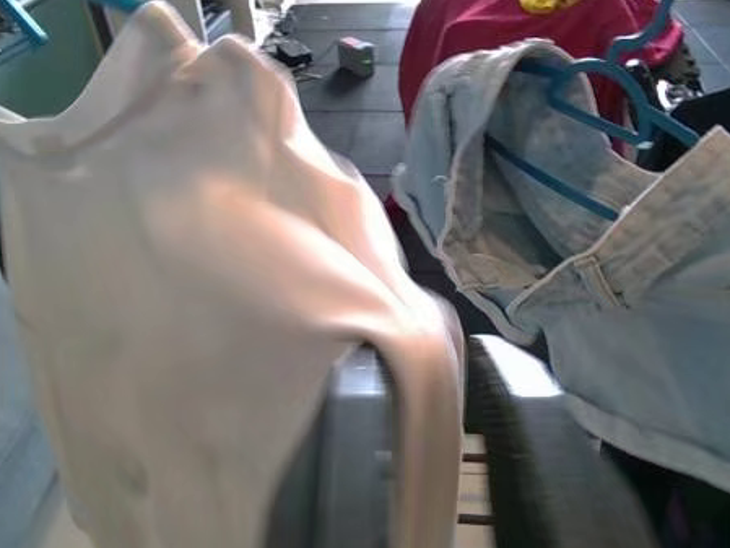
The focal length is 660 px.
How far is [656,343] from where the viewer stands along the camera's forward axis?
1.196ft

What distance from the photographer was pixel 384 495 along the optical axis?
0.233 feet

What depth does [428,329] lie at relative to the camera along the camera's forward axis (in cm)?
10.1

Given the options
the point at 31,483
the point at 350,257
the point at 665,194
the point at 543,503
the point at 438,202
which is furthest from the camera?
the point at 31,483

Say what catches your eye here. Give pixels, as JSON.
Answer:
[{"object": "white T-shirt", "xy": [184, 298]}]

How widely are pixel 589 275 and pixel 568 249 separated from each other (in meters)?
0.077

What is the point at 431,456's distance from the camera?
0.089 metres

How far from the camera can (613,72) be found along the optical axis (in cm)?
36.3

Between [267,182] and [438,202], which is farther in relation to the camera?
[438,202]

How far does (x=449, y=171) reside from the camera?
0.435 metres

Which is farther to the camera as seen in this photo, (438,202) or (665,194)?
(438,202)

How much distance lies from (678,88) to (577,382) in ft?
3.511

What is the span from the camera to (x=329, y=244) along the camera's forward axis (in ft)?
0.434

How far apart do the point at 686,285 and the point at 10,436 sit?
815mm

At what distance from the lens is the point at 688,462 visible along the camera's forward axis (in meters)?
0.373

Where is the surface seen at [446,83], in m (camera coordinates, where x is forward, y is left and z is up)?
(0.432, -0.053, 0.126)

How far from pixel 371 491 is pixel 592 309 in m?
0.331

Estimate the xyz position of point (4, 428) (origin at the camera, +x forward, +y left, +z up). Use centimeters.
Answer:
(83.1, 45.6, -19.5)
